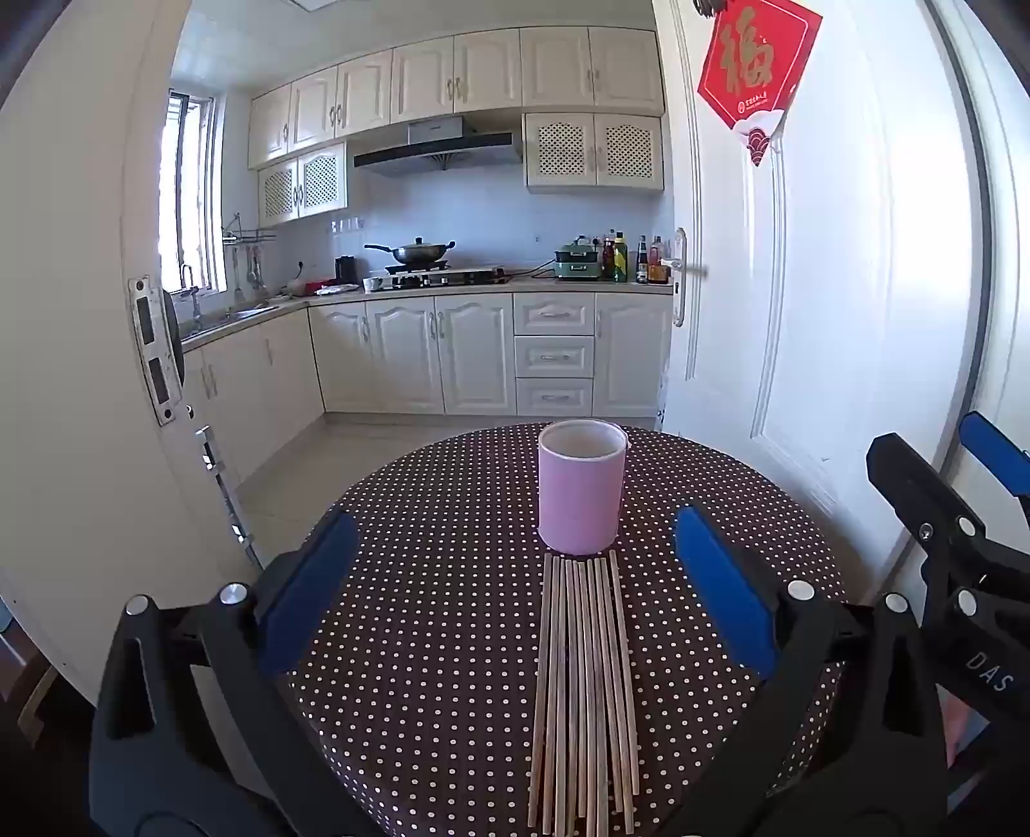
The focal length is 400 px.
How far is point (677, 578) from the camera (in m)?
0.285
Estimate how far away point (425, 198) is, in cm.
215.7
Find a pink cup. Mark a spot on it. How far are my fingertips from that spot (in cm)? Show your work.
Where the fingertips would meet: pixel (519, 503), depth ≈ 13.1 cm
Pink cup: pixel (583, 487), depth ≈ 27.7 cm
Ahead = object depth − fingertip depth = 27.7 − 13.1 = 14.6 cm
Right of the fingertips ≈ 4.5 cm
Down from the fingertips ≈ 2.8 cm
Straight-line distance = √(ahead² + right² + down²) = √(14.6² + 4.5² + 2.8²) = 15.5 cm
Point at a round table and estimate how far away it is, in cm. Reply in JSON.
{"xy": [412, 644], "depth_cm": 24.1}
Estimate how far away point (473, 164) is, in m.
1.993
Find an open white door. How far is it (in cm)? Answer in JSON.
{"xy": [805, 290], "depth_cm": 44.8}
